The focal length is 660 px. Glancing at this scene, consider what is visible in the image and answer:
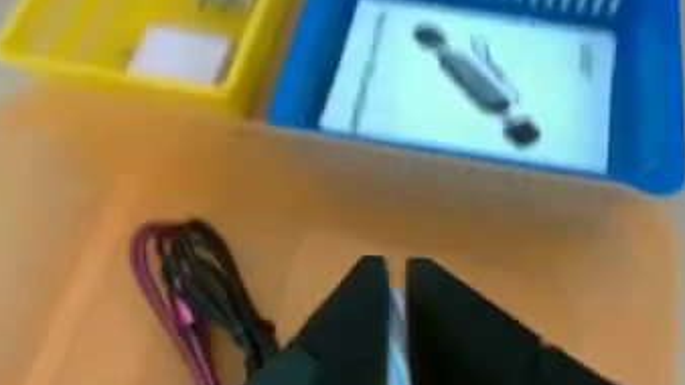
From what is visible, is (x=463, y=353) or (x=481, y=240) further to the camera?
(x=481, y=240)

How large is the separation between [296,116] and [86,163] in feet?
0.37

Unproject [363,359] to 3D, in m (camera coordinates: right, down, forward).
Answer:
(0.002, 0.018, 0.070)

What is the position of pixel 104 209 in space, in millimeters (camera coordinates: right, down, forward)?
(-110, 8, 297)

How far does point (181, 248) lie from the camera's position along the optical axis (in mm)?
267

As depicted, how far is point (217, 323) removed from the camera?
25.5 centimetres

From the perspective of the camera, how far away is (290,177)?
270mm

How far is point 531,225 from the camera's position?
10.23 inches

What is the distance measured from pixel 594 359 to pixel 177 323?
163 mm

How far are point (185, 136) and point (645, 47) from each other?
0.649 feet

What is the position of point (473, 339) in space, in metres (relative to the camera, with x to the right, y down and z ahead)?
(0.015, 0.017, 0.076)

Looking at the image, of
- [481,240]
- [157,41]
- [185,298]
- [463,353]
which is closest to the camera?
[463,353]

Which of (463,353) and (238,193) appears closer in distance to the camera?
(463,353)

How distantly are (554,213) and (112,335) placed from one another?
0.601 feet

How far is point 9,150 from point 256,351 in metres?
0.13

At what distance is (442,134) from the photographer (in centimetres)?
27.7

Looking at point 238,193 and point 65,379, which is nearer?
point 65,379

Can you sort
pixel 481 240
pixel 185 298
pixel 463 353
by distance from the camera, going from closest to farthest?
pixel 463 353 < pixel 185 298 < pixel 481 240

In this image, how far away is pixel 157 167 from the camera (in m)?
0.29

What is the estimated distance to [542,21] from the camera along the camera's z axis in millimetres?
312

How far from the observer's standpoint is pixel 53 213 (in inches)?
11.55

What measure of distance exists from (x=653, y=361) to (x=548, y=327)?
1.59 inches

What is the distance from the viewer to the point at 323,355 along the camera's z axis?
0.231 feet
